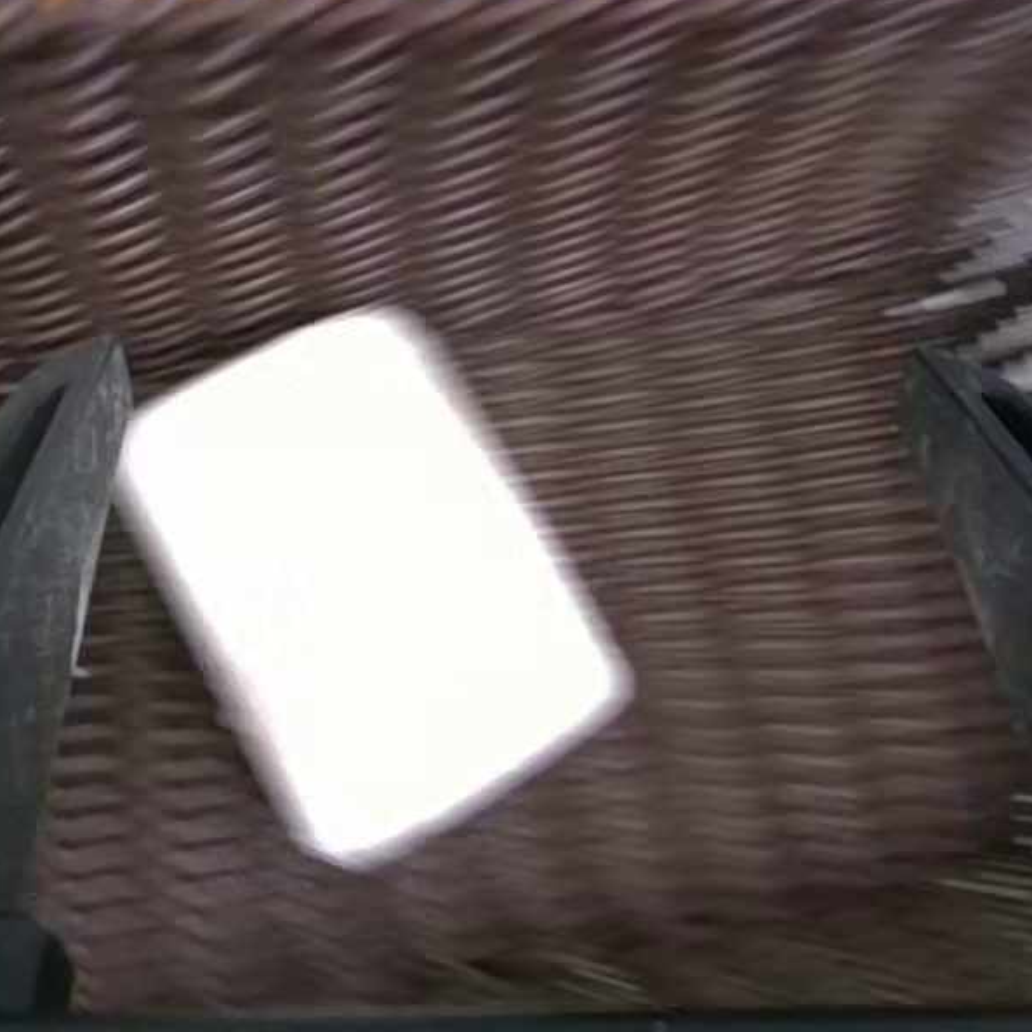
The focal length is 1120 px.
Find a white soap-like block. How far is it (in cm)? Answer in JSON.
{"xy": [357, 582], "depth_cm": 19.8}
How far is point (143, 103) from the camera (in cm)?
15.8
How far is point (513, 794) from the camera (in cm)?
22.0
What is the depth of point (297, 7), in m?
0.147
